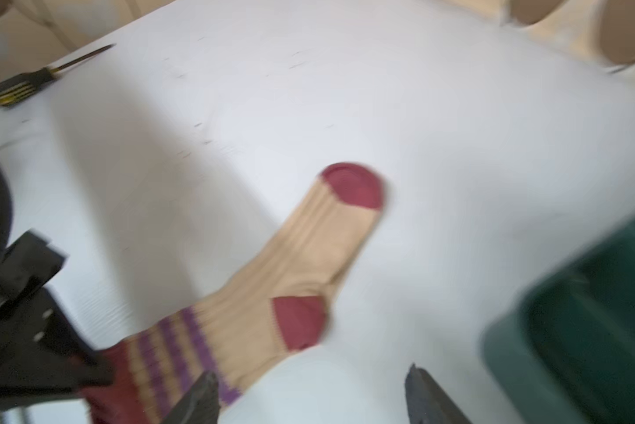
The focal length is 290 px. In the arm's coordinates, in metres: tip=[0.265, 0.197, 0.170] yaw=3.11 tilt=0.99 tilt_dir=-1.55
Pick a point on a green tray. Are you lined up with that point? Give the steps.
Green tray: pixel (578, 365)
Where the gripper would land if lowered straight down: (325, 395)
Error right in the image ≈ 0.198 m
Error up in the image ≈ 0.017 m
Image right, in the arm's axes = (cos(yaw), sin(yaw)) = (cos(3.11), sin(3.11)) = (-1.000, 0.032)
Image up, in the arm's axes = (-sin(yaw), cos(yaw)) = (-0.032, -1.000)
Move = error right × image right + error up × image up = 0.198 × (-1.000, 0.032) + 0.017 × (-0.032, -1.000) = (-0.199, -0.011) m
Goal = tip + move = (0.265, 0.197) + (-0.199, -0.011) = (0.066, 0.186) m
Distance to move = √((-0.199)² + (-0.011)²) = 0.199 m
Lined up (within 0.02 m)? 0.199 ≥ 0.02, so no
